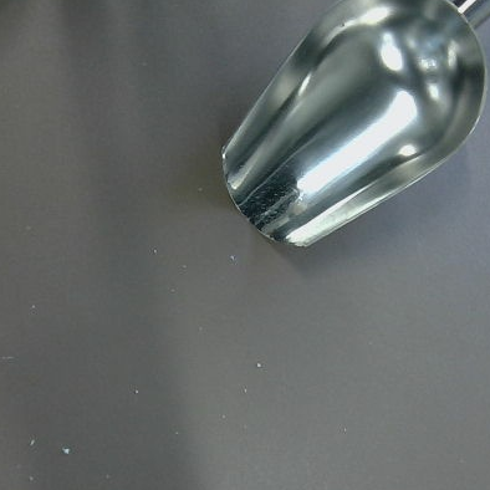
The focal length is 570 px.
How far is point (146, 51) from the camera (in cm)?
32.8
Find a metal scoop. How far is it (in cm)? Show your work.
Position in the image: (376, 97)
Opposite edges: (310, 31), (452, 152)
Apparent span = sqrt((452 - 310)^2 + (152 - 31)^2) = 187 px
Physical span ≈ 9.6 cm
Depth = focal length * physical span / apparent span = 570 * 9.6 / 187 = 29.3 cm
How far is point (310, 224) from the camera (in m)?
0.315
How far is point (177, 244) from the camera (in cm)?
32.7
